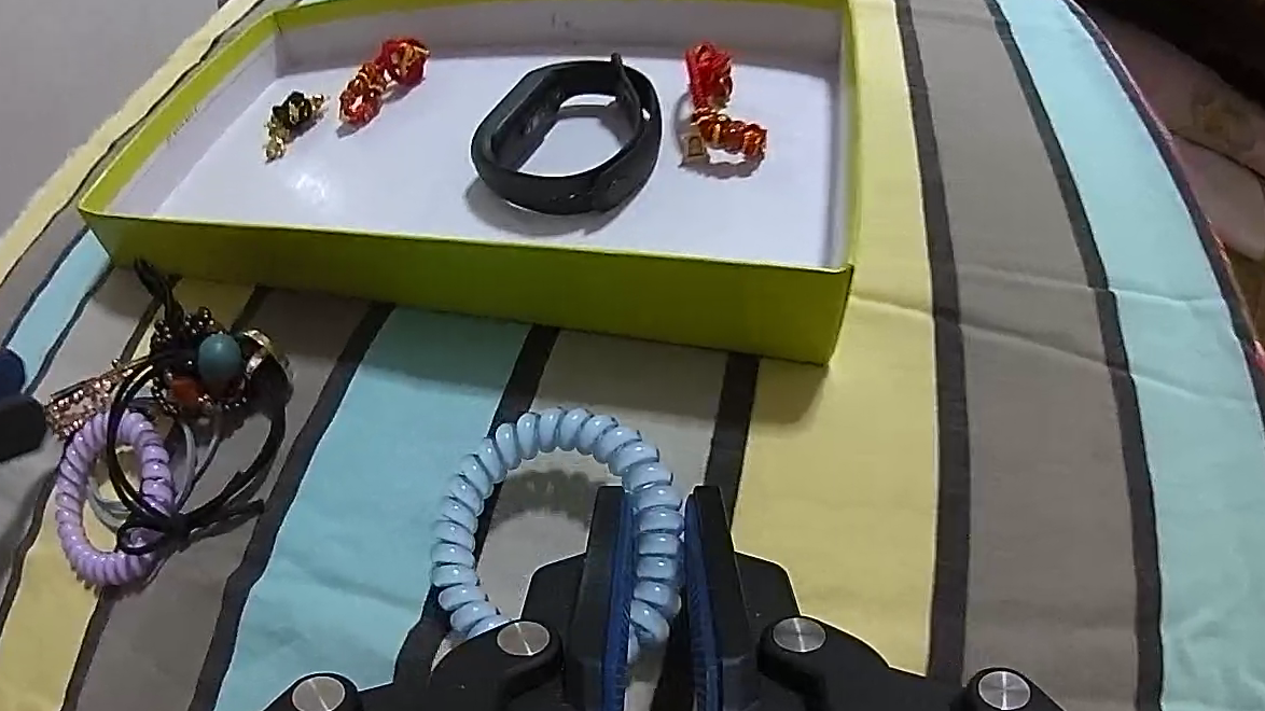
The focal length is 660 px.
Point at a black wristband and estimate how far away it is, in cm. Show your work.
Position in the image: (515, 127)
Edge pixels: (471, 154), (660, 125)
Apparent span = √((660 − 471)² + (154 − 125)²) = 191 px
Real span ≈ 5.8 cm
Distance = focal length × real span ÷ apparent span = 660 × 5.8 ÷ 191 = 20.0 cm
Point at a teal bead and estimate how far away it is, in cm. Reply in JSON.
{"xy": [222, 356], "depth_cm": 14.9}
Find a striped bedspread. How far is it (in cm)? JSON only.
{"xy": [1036, 463], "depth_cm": 13.4}
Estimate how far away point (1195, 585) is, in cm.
10.8
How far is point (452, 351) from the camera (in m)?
0.168
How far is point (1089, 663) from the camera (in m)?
0.105
